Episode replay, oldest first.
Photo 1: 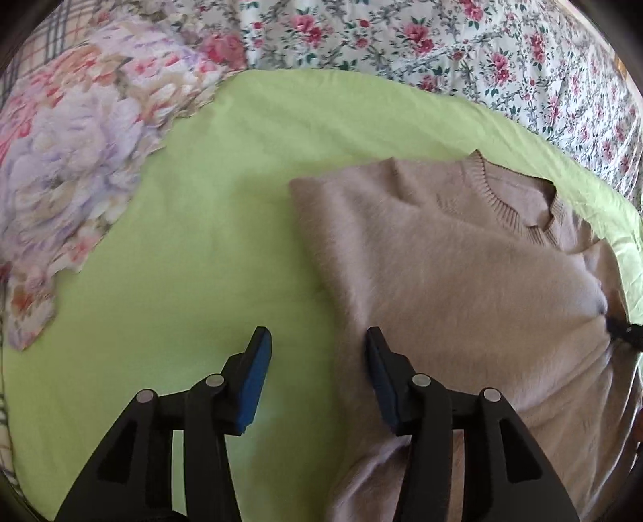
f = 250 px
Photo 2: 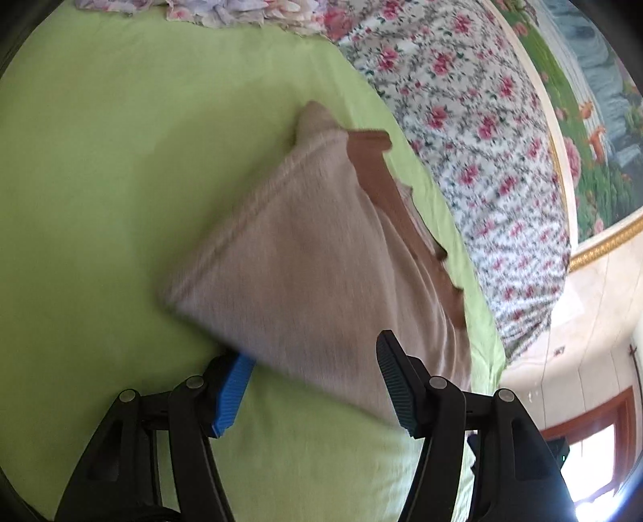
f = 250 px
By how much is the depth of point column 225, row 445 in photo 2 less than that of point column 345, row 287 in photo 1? 4.4 cm
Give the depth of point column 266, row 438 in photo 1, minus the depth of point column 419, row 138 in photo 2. -32.7 cm
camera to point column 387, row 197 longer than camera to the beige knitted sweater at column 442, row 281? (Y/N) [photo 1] Y
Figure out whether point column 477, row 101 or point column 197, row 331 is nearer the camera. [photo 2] Point column 197, row 331
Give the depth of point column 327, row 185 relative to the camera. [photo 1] 15.5 cm
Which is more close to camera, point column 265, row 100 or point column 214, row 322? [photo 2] Point column 214, row 322
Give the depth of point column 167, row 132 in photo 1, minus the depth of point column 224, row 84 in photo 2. 6.6 cm
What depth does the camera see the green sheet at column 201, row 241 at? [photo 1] 15.5 cm
